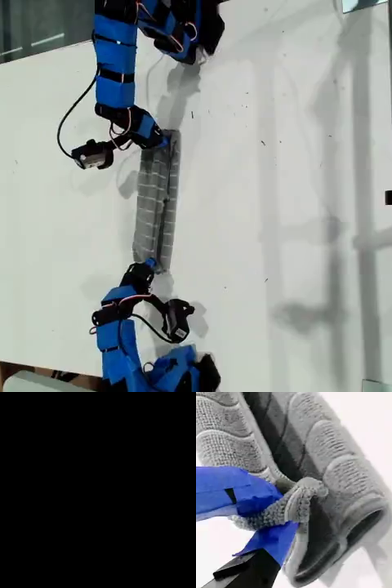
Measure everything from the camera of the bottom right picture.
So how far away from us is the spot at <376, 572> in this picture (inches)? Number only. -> 6.6
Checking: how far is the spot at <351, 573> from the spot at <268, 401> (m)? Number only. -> 0.114
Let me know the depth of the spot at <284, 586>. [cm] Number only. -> 23.8
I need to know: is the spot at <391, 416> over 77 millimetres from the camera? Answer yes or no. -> yes
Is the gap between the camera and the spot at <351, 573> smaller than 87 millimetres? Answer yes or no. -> no
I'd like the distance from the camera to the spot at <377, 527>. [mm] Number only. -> 161
